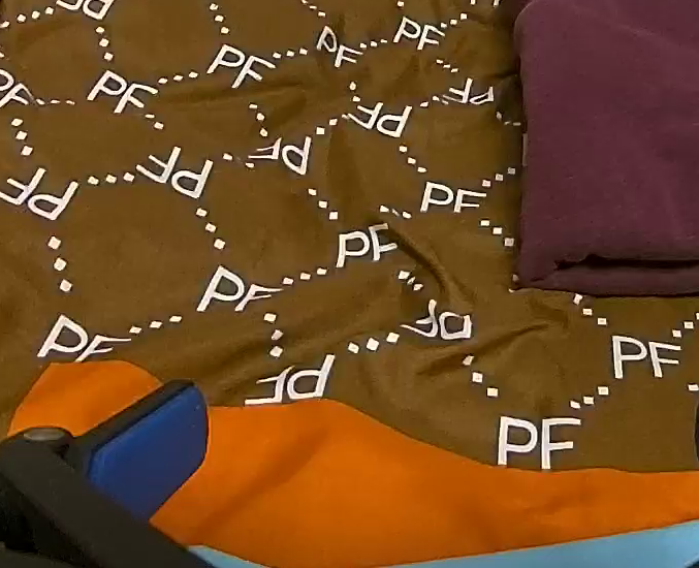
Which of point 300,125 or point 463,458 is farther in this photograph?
point 300,125

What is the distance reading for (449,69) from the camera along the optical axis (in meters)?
0.495

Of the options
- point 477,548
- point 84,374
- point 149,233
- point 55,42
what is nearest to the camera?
point 477,548

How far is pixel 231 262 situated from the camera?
351 mm

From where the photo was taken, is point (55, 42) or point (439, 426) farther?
point (55, 42)

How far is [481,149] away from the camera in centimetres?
43.8

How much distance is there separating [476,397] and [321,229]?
0.126m

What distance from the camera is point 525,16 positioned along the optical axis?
1.385ft

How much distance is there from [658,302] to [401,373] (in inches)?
5.38

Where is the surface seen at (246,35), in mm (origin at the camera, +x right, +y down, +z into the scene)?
(-65, -148, 444)

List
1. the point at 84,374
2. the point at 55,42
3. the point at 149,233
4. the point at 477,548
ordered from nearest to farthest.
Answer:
the point at 477,548, the point at 84,374, the point at 149,233, the point at 55,42

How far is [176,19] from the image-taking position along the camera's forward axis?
430 millimetres

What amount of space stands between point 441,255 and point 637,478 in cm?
14.7

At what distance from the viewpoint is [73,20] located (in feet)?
1.334

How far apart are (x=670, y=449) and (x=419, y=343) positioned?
4.49 inches

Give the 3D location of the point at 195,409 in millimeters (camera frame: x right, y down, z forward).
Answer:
(-28, 23, 136)

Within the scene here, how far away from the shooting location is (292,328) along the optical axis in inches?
13.00

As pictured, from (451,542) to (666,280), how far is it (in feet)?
0.573

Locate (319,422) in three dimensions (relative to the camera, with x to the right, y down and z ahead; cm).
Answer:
(-1.2, 5.3, 28.9)

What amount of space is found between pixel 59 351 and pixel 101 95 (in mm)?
160

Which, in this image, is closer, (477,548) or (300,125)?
(477,548)

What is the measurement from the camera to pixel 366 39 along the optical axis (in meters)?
0.494

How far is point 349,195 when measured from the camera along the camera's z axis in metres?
0.404
